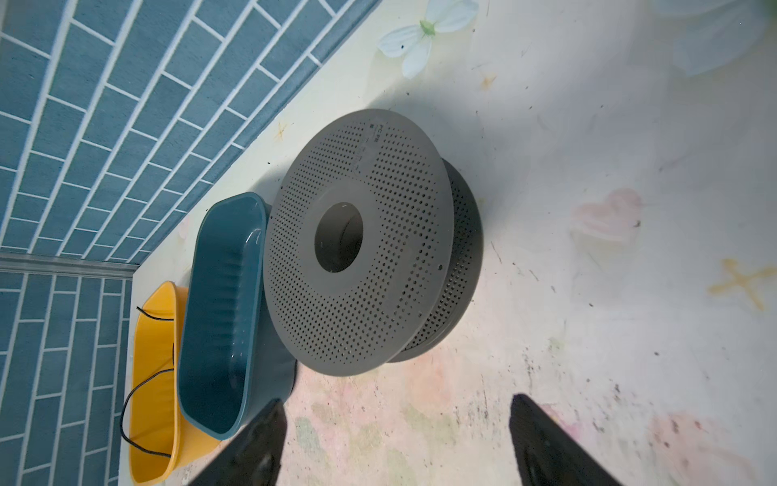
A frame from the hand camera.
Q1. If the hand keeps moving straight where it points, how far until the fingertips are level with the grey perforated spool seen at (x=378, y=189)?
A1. Roughly 14.2 cm.

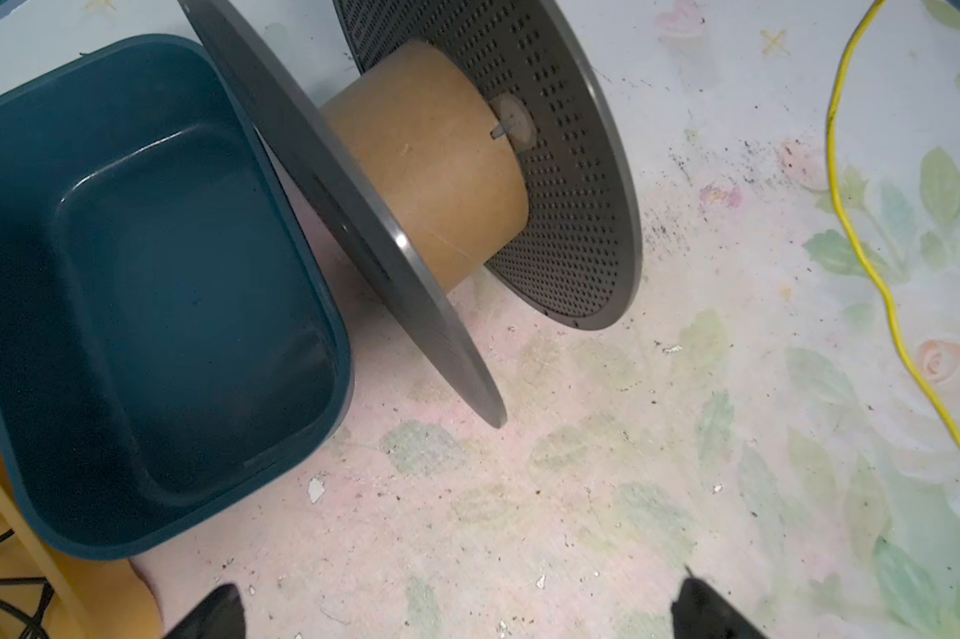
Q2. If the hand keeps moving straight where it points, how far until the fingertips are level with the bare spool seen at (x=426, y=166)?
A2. Roughly 11.3 cm.

